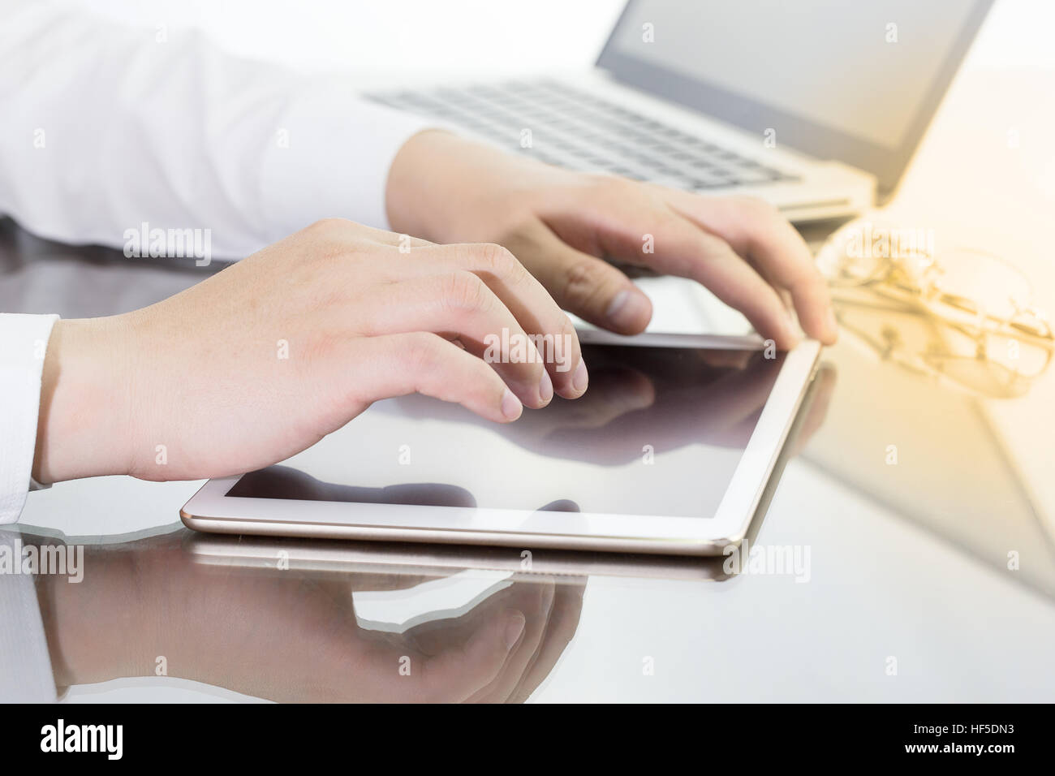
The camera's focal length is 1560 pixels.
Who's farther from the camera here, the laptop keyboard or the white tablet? The laptop keyboard.
